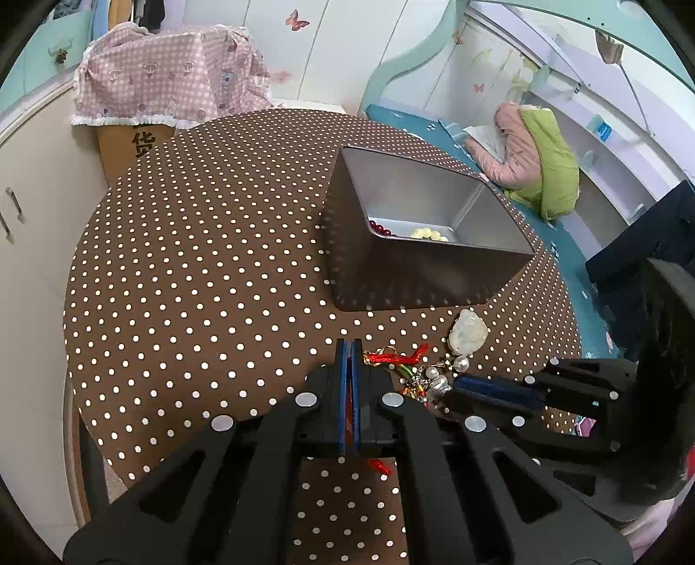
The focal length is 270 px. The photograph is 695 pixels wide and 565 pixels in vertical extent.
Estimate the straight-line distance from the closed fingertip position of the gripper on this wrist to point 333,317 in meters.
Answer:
0.039

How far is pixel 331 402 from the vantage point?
0.262 feet

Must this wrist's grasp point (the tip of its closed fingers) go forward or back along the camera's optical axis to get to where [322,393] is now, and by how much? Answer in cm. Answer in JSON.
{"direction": "back", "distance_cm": 4.7}

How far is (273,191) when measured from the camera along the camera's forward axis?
226 mm

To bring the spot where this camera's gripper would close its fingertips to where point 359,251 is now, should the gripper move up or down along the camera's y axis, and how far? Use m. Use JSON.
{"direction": "up", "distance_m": 0.049}

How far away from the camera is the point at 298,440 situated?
66 millimetres

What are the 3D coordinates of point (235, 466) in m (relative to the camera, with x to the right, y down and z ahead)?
(-0.030, 0.050, 0.054)

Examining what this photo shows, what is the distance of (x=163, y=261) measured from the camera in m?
0.154

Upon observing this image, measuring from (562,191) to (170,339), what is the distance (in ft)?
5.037

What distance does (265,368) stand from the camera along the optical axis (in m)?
0.135

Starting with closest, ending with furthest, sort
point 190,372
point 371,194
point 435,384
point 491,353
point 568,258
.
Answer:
point 190,372, point 435,384, point 491,353, point 371,194, point 568,258

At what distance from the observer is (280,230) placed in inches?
7.80

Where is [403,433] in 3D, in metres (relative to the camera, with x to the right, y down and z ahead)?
(0.016, 0.043, 0.064)

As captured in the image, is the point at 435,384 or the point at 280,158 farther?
the point at 280,158

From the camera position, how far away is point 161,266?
15.0cm

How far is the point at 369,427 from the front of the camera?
0.070 metres

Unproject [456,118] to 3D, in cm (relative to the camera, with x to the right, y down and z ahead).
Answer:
(74.8, -110.1, 147.5)

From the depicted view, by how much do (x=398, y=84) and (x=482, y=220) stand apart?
151.7 centimetres

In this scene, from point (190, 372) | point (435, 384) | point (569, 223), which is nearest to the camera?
point (190, 372)

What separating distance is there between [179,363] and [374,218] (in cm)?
19.1

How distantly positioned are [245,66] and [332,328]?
1.210 meters

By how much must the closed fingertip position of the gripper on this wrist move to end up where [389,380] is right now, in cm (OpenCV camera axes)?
(1.6, 0.2, -3.9)

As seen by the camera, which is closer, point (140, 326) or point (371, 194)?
point (140, 326)

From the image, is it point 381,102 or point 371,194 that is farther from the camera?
point 381,102

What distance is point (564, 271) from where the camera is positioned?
2.963 ft

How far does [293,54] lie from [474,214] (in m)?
1.443

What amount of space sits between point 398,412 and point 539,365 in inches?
8.01
